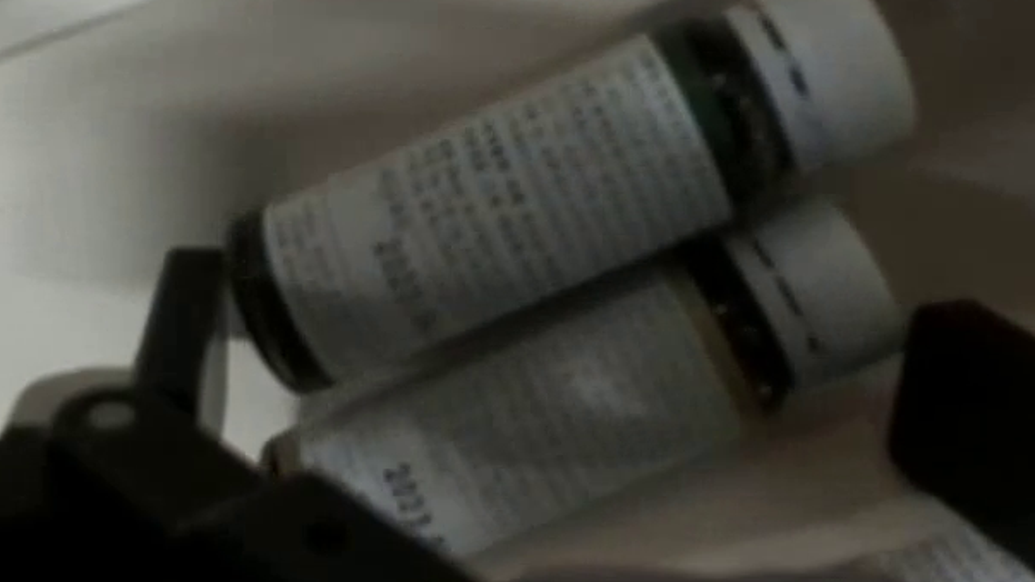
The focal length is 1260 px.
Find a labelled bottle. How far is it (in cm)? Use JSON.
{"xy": [613, 158], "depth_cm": 14.1}
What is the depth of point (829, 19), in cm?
14.1
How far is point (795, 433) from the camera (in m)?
0.16
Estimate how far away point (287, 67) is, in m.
0.16
